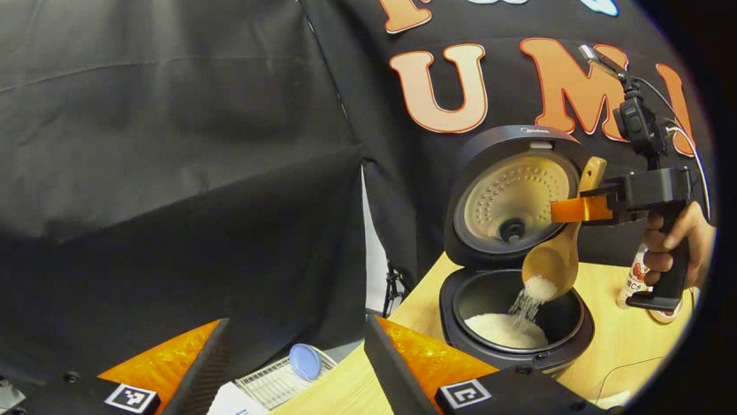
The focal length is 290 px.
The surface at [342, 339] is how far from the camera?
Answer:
Approximately 1350 millimetres
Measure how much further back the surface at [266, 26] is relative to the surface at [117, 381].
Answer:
Approximately 673 millimetres
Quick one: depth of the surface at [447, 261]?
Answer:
Approximately 806 millimetres
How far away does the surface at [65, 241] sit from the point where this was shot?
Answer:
Approximately 279 millimetres
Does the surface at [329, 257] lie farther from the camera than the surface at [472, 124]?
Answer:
Yes
